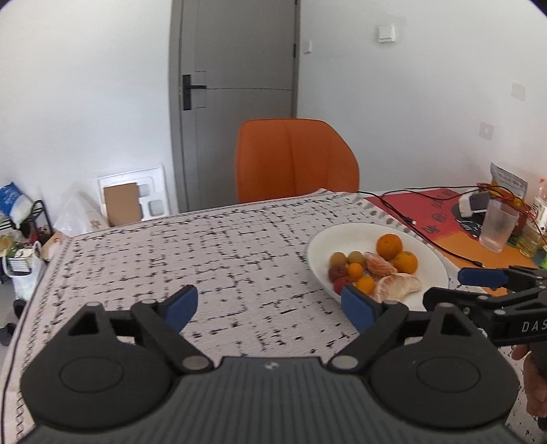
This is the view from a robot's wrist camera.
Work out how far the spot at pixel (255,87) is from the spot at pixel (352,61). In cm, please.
68.9 cm.
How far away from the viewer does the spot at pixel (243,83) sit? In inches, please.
57.6 in.
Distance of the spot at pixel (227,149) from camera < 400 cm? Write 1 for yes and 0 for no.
1
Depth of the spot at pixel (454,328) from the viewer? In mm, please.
71 mm.
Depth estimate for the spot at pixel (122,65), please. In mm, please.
1105 mm.
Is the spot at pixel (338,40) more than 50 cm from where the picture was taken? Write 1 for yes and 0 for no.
1
